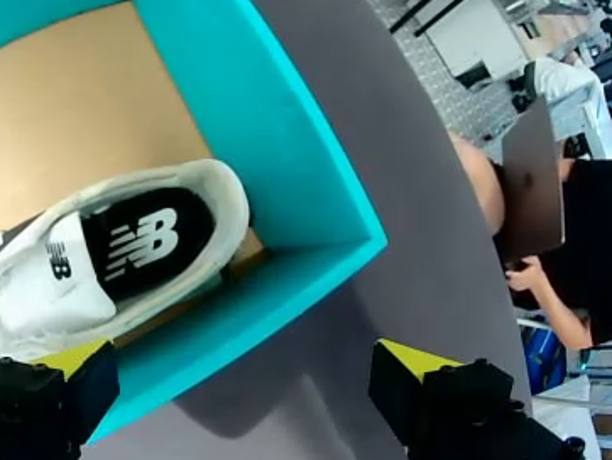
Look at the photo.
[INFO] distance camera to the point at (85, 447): 20.4 centimetres
